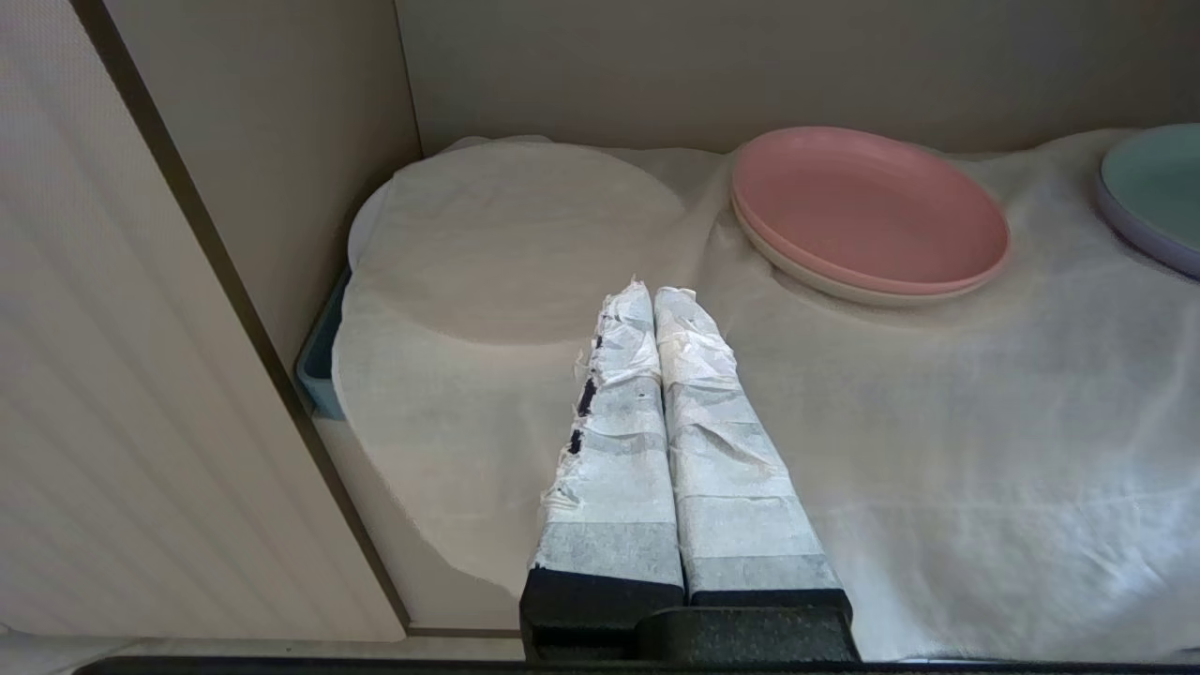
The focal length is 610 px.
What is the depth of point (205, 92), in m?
0.29
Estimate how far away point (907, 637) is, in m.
0.33
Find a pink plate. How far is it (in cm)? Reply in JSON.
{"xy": [864, 209], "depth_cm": 48.4}
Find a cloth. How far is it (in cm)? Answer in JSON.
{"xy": [981, 420], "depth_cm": 37.8}
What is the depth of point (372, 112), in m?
0.51
